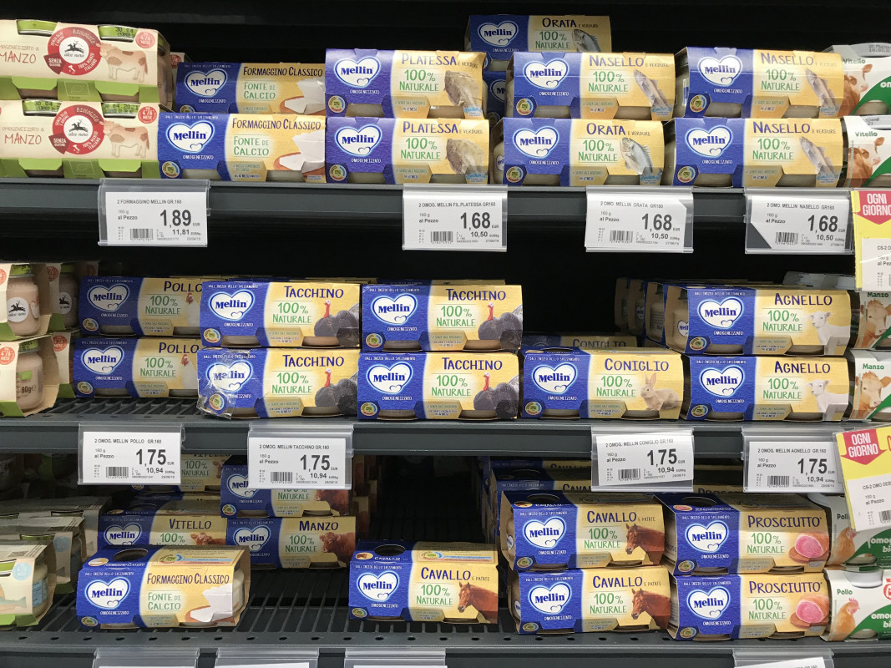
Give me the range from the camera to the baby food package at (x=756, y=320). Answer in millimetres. ~572 millimetres
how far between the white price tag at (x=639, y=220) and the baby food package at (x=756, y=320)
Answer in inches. ~4.7 inches
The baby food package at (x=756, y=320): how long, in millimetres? ~135 millimetres
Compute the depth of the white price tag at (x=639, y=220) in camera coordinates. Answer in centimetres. ~54.1 centimetres
